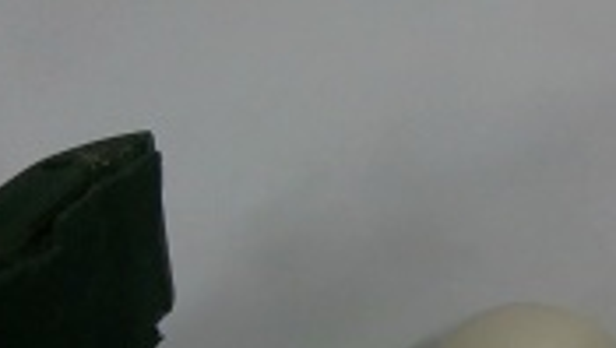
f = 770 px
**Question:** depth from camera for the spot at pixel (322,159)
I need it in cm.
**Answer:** About 18.7 cm.

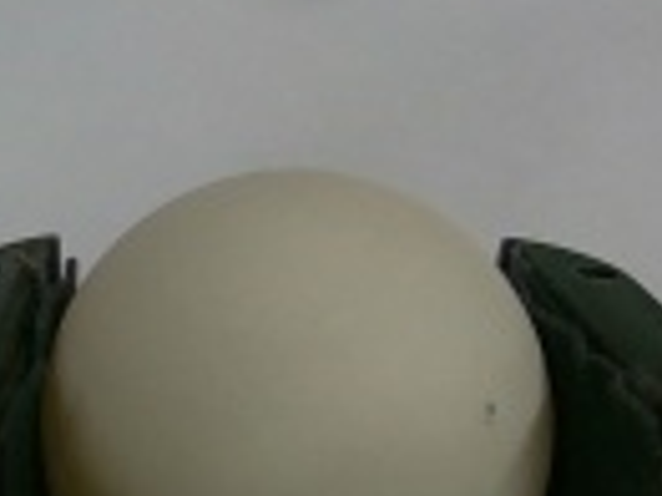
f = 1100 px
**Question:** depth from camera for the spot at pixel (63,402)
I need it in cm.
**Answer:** About 8.5 cm.

